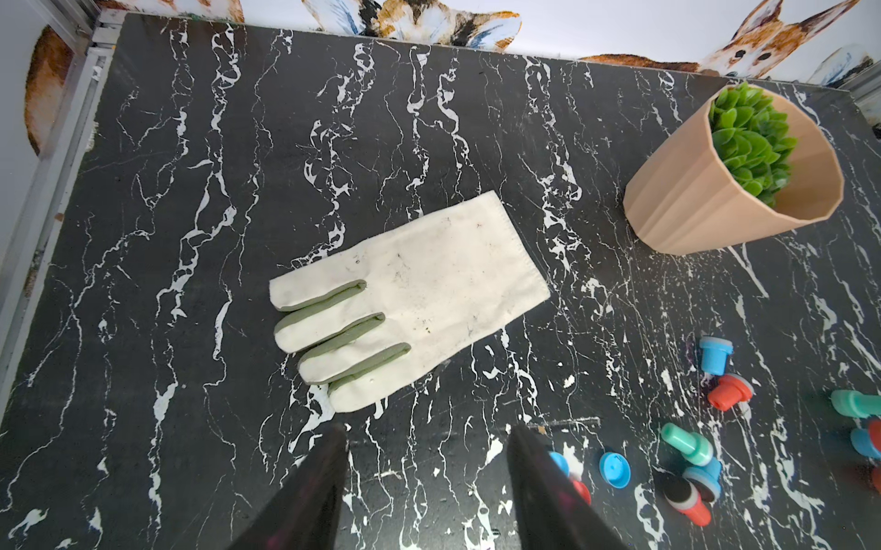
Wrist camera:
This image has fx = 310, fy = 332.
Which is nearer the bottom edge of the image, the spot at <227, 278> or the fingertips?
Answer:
the fingertips
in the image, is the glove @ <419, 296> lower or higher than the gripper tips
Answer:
higher
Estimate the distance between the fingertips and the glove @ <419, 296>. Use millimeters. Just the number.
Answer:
207
